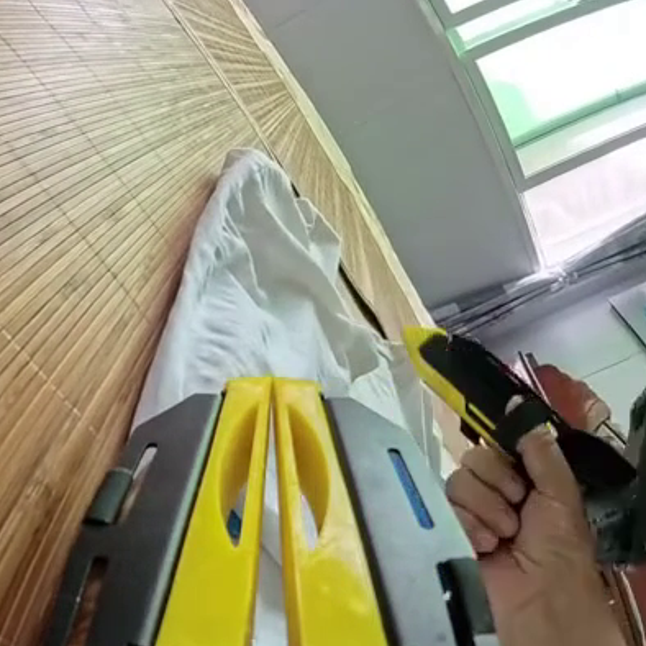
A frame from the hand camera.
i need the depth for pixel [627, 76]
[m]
approx. 2.64 m
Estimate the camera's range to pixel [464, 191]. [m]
approx. 3.08 m
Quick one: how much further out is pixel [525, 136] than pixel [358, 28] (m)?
approx. 0.47 m
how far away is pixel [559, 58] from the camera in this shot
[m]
approx. 2.65 m
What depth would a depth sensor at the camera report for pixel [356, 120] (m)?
approx. 2.82 m
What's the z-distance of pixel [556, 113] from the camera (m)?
approx. 2.89 m
